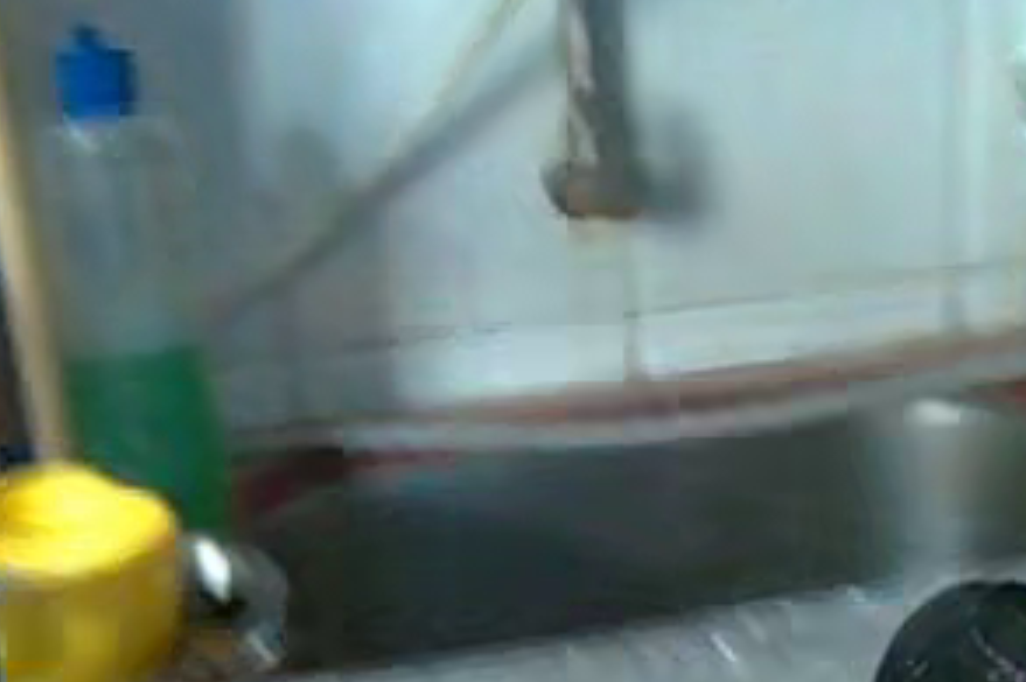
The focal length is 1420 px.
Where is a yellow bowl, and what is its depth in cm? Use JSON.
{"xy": [106, 592], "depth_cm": 40.1}
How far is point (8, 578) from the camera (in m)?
0.39
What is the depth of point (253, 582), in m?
0.47
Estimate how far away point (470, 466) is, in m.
0.70
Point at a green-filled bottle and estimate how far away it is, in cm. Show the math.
Position in the image: (145, 407)
Endpoints: (60, 293), (185, 273)
Apparent span = √((185 − 60)² + (293 − 273)²) = 127 px
True span ≈ 5.0 cm
Depth = focal length × true span ÷ apparent span = 1420 × 5.0 ÷ 127 = 55.9 cm
